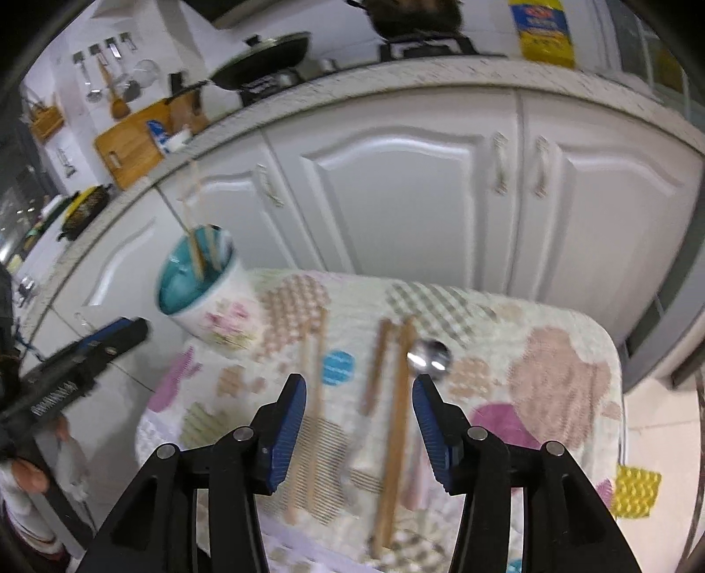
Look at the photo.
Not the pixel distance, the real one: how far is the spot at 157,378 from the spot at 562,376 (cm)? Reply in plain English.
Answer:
Around 94.7cm, point to point.
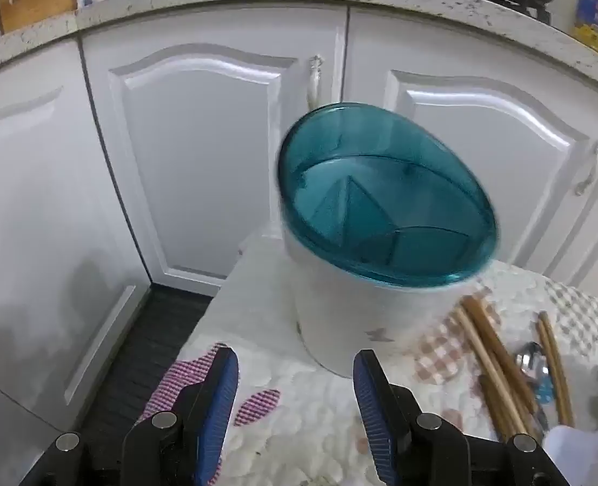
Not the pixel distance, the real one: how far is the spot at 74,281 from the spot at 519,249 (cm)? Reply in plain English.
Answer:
Around 84.4cm, point to point.
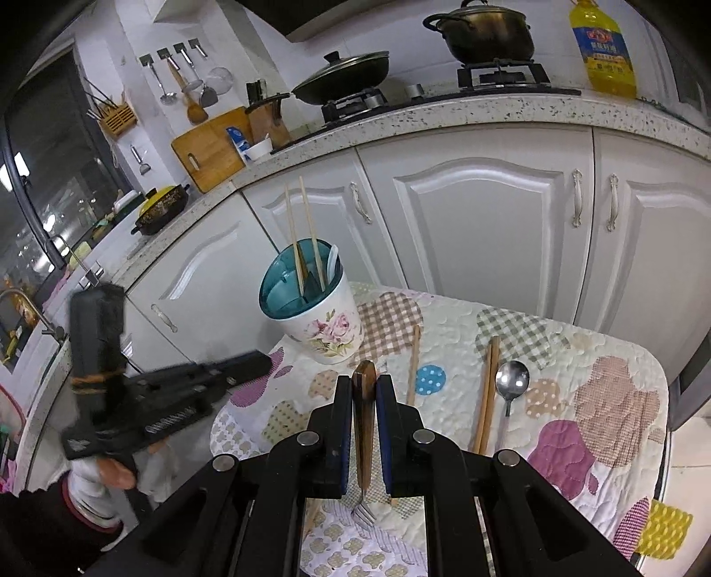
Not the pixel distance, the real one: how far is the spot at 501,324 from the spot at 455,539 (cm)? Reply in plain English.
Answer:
Around 32.4cm, point to point.
